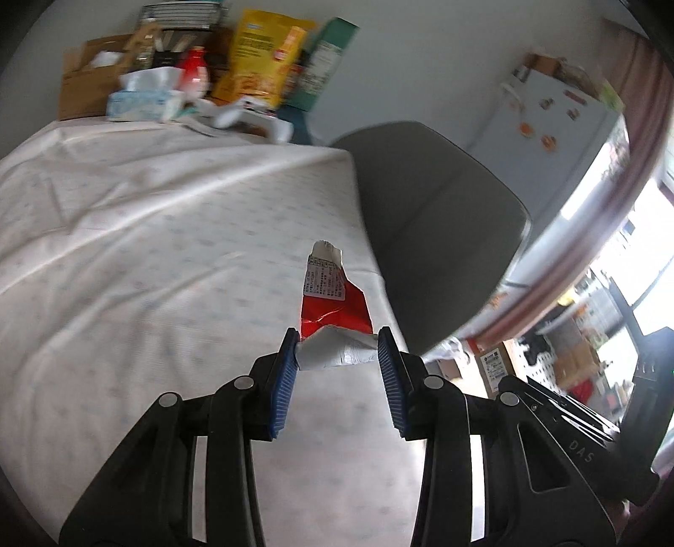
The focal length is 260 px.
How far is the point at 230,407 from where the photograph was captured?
6.3 centimetres

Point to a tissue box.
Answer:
[139, 101]

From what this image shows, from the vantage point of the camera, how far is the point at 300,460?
0.433 feet

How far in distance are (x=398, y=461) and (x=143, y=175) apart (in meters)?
0.372

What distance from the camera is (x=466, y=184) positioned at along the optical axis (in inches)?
17.24

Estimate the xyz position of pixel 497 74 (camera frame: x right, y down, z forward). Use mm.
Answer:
(676, -835, 681)

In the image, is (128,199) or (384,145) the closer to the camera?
(128,199)

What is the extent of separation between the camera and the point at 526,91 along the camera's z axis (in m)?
0.641

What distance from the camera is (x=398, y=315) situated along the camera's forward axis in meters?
0.454

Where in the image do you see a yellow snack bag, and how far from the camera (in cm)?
(261,63), 47.3 cm

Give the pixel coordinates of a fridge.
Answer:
(561, 122)

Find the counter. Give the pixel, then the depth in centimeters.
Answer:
(147, 252), 17.9 centimeters

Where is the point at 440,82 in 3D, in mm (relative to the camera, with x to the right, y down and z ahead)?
(401, -737, 738)

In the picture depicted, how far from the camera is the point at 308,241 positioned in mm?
280

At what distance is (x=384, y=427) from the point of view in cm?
17.0

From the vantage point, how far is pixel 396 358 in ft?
0.302

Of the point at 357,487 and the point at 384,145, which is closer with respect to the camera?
the point at 357,487

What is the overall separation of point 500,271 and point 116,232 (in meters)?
0.476

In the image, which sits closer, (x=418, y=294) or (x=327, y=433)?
(x=327, y=433)

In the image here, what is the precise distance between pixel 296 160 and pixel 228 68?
444 millimetres

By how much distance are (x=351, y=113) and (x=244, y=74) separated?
45.2 cm
